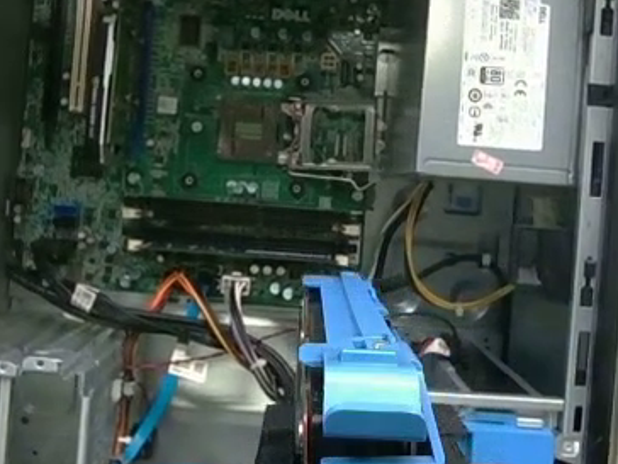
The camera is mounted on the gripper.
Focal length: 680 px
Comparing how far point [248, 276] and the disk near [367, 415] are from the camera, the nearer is the disk near [367, 415].
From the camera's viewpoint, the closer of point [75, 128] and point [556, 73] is point [556, 73].
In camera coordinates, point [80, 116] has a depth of 46cm.
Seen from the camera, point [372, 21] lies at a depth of 46cm.
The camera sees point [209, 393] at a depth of 49cm.
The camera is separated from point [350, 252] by 46cm.
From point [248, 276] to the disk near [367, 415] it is 35cm.
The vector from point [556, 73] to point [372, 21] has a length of 17cm.
